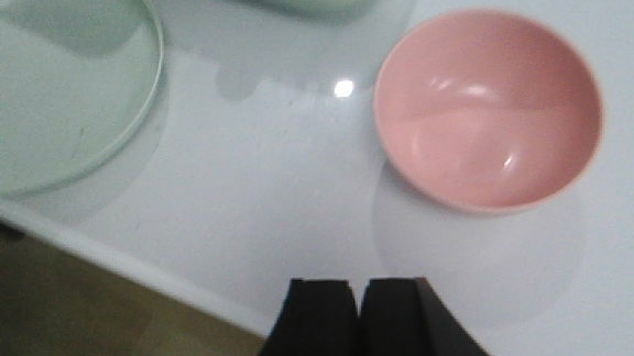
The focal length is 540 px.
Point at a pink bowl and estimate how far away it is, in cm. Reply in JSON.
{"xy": [488, 104], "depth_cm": 37.5}
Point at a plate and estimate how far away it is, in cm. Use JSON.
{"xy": [82, 44], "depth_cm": 40.2}
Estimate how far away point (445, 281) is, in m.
0.339
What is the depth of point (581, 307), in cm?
33.1
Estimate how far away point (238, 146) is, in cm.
37.5
